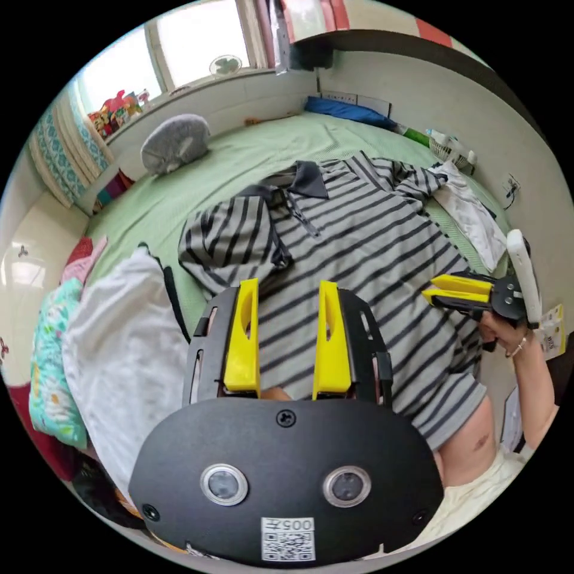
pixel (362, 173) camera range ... 17.1 inches.
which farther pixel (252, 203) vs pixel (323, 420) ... Pixel (252, 203).
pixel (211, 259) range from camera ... 13.4 inches.
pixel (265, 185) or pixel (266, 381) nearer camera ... Pixel (266, 381).
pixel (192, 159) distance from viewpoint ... 30.0 inches.
